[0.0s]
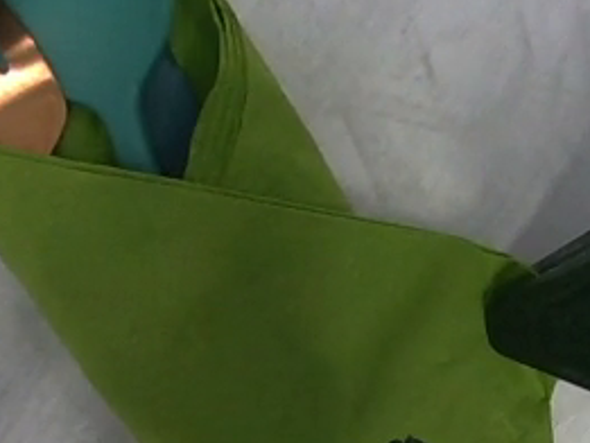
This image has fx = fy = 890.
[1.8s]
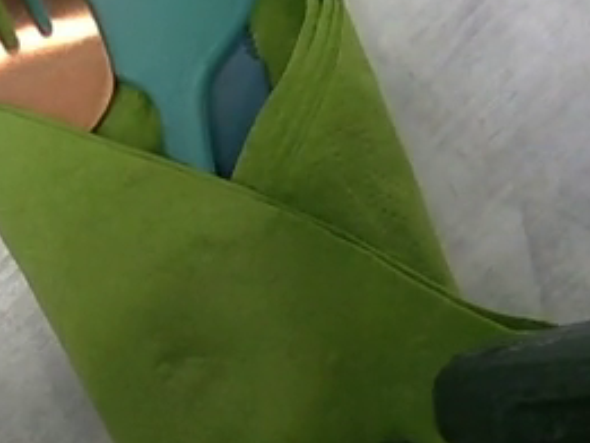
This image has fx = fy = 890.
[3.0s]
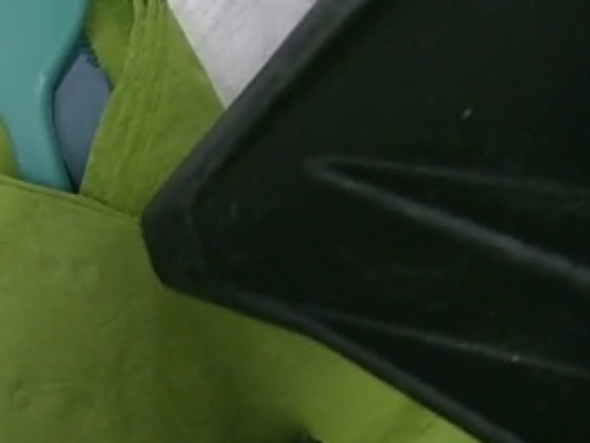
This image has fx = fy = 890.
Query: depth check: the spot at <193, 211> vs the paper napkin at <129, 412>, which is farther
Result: The paper napkin at <129, 412>.
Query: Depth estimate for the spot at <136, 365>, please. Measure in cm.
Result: About 13.0 centimeters.
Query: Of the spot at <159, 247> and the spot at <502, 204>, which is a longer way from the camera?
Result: The spot at <159, 247>.
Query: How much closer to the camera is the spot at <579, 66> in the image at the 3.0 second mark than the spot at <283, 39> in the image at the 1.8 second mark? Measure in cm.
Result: 6.5 centimeters.
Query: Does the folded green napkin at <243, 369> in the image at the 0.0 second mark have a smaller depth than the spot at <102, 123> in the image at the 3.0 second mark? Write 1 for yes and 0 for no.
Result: 0
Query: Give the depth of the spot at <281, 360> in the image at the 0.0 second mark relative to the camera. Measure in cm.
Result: About 17.7 centimeters.
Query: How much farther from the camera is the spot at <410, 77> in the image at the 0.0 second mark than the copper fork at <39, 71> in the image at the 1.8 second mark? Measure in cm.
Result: 6.1 centimeters.
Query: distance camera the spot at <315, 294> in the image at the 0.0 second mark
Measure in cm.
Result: About 17.7 centimeters.
